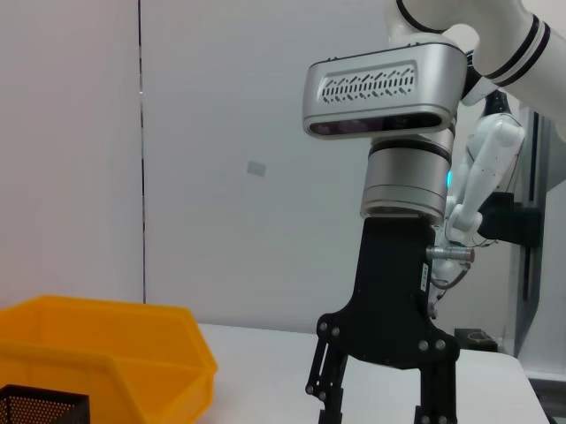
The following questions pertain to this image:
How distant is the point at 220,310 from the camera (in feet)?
3.002

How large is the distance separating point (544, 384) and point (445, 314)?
0.689 meters

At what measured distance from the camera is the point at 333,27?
2.715 feet

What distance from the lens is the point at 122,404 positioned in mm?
451

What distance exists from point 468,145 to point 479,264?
74.0 cm

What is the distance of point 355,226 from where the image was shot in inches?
33.65

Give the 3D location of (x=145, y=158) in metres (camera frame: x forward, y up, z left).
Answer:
(0.910, 0.094, 0.221)

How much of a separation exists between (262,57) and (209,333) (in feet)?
1.468

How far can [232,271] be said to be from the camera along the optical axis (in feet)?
2.965

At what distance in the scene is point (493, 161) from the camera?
1.798m

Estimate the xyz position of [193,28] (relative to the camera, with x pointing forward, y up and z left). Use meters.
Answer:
(0.870, 0.299, 0.134)

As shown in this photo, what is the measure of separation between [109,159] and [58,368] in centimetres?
42.1

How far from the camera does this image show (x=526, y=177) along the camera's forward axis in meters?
1.973

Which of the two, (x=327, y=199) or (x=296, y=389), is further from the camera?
(x=327, y=199)

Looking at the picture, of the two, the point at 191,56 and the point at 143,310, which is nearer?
the point at 143,310

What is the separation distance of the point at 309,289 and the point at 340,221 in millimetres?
123

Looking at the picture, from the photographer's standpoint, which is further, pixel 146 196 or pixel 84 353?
pixel 146 196

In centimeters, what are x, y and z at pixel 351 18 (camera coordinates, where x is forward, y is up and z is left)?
(82.1, 29.7, -11.3)

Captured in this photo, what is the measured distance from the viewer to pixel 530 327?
197.7 cm

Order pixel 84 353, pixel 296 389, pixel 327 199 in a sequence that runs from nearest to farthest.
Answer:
1. pixel 84 353
2. pixel 296 389
3. pixel 327 199

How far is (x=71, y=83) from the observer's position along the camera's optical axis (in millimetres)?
723

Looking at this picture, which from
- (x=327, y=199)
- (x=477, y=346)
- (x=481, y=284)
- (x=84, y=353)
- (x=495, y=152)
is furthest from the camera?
(x=481, y=284)

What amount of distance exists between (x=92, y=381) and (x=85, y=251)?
35.1 cm
